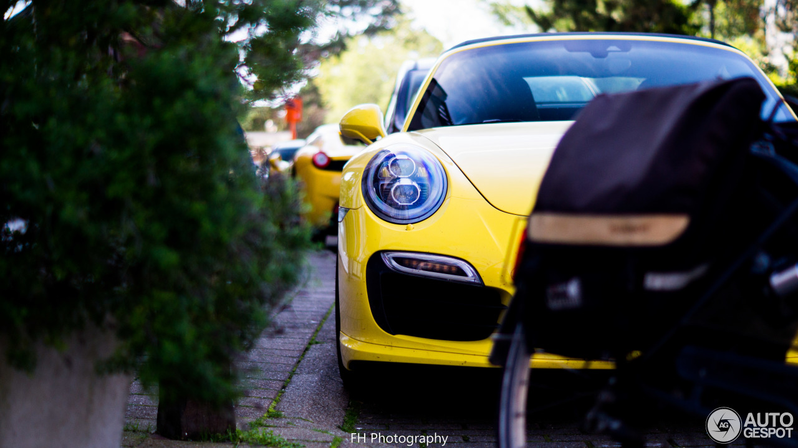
How much distance separates the camera from the front bumper located at (432, 237)? Report lengths in meters.

3.07 metres

What does the headlight lens located at (404, 184) measure across? Report lengths in meters.

0.25 metres

I want to know how far the headlight lens located at (404, 184) is from the camera. Report lengths in meters.

3.17 metres

